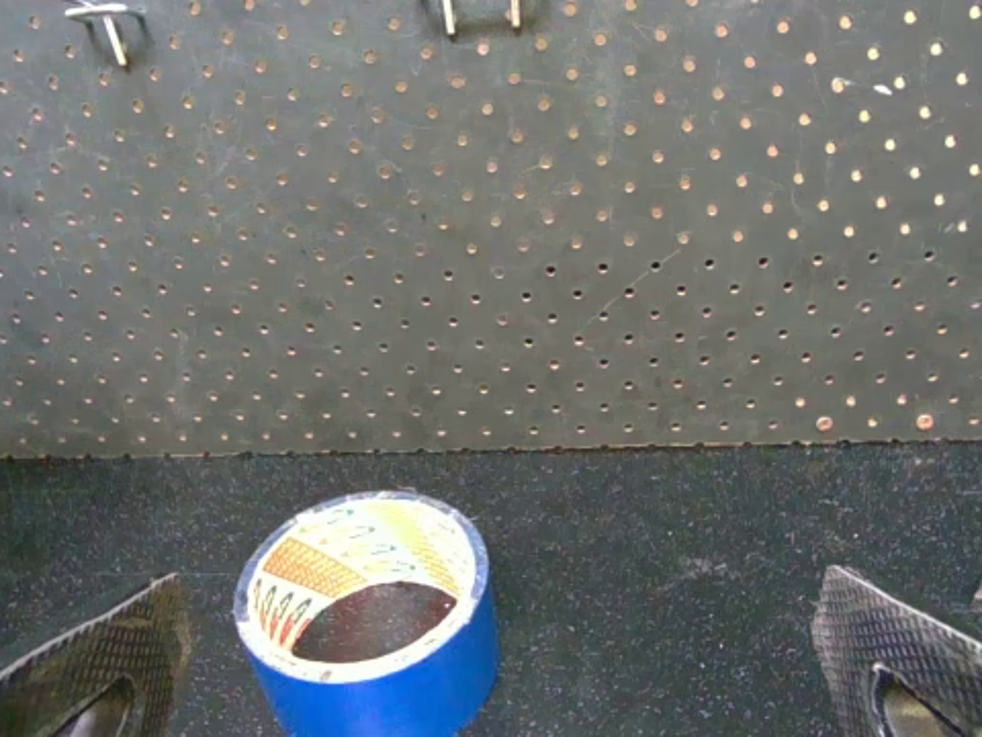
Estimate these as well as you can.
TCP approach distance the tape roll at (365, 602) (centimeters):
13.6
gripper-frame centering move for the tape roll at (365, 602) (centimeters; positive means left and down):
(+6.4, +15.3)
